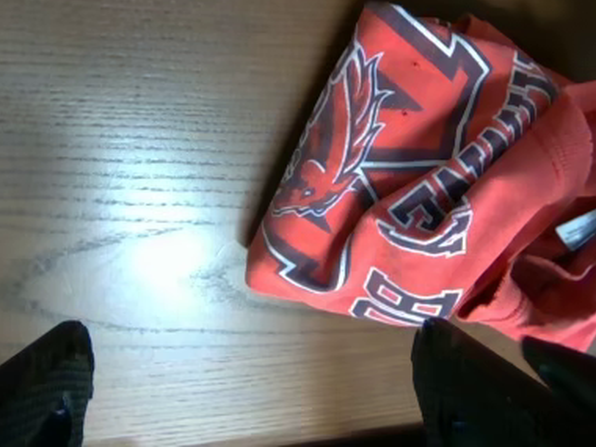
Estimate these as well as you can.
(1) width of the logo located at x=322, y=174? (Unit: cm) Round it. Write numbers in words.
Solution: Three centimetres.
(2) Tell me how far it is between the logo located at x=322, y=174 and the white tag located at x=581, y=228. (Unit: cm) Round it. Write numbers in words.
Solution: Fourteen centimetres.
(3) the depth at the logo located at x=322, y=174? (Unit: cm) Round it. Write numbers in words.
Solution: Twenty-four centimetres.
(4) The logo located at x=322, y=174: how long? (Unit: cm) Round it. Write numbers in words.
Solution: Eight centimetres.
